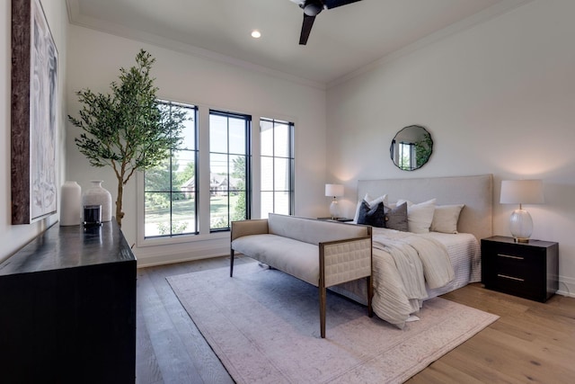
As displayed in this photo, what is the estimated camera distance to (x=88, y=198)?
233 centimetres

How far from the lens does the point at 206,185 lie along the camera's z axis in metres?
4.41

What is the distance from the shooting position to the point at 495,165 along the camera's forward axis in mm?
3422

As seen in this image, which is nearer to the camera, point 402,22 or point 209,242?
point 402,22

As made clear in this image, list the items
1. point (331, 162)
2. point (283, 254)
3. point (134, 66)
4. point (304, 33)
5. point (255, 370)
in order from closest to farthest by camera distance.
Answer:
point (255, 370) < point (283, 254) < point (304, 33) < point (134, 66) < point (331, 162)

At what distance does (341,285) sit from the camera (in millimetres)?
2678

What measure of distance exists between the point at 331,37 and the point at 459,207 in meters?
2.96

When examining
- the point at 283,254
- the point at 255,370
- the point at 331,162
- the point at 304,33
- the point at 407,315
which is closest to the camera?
the point at 255,370

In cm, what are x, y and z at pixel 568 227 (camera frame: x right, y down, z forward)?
(295, 38, 290)

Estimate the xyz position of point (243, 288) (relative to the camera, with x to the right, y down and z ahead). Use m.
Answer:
(-0.50, 1.08, 3.10)

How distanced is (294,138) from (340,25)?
220 centimetres

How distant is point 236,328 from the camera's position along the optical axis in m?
2.22

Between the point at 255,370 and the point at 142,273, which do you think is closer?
the point at 255,370

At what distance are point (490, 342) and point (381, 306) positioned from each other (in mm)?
765

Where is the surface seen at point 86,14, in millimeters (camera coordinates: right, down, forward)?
(-2527, -2228, 3469)

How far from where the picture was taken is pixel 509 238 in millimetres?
3160

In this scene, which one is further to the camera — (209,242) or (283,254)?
(209,242)

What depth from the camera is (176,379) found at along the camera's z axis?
1.64 metres

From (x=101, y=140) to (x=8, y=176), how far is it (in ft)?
7.83

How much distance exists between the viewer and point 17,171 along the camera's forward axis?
3.85ft

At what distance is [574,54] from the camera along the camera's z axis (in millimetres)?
2848

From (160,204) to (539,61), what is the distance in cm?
509

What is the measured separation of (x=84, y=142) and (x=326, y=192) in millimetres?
3778
